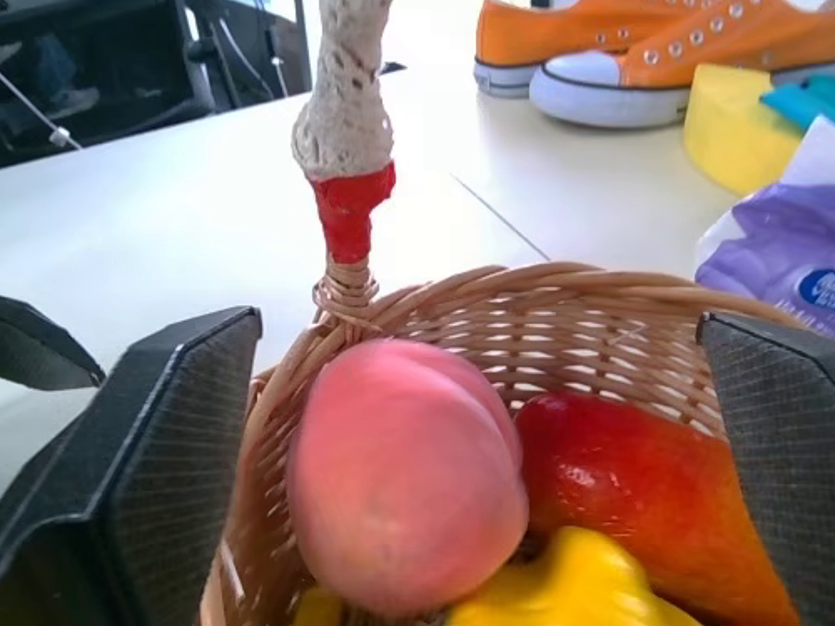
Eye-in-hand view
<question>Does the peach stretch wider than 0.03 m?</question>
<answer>yes</answer>
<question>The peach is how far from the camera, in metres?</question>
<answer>The camera is separated from the peach by 0.165 m.</answer>
